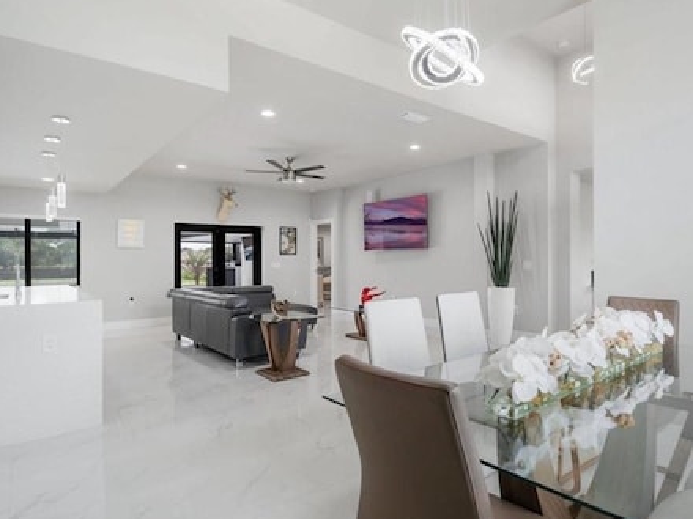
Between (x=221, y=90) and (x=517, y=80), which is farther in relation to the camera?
(x=517, y=80)

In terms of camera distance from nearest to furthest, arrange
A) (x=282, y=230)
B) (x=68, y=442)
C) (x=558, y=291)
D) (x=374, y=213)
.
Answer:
(x=68, y=442)
(x=558, y=291)
(x=374, y=213)
(x=282, y=230)

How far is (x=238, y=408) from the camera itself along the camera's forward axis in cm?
373

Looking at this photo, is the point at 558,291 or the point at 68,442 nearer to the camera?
the point at 68,442

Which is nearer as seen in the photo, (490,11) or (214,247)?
(490,11)

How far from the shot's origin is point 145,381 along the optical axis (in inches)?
183

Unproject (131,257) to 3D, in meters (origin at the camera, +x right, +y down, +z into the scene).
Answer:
(-3.69, -0.02, 8.36)

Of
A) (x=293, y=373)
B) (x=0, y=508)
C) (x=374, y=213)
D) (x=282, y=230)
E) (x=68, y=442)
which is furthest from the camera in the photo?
(x=282, y=230)

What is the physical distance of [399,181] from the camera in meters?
8.16

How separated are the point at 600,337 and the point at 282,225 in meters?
8.51

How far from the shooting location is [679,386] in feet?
6.02

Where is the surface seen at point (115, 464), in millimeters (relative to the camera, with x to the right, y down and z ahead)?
(-1344, 1219, 2789)

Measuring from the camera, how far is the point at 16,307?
322 cm

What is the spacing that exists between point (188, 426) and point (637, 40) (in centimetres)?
420

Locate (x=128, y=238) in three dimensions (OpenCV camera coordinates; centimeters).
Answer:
(-371, -35, 832)

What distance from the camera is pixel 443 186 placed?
7.27 meters

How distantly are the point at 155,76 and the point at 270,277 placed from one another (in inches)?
265

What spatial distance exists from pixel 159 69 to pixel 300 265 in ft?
23.4

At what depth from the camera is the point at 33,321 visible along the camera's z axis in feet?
10.8

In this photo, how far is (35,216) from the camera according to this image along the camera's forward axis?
7.79 metres

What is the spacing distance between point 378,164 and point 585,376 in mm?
6047

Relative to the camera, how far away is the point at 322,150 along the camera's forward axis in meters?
6.56

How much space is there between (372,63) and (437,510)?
3.86m
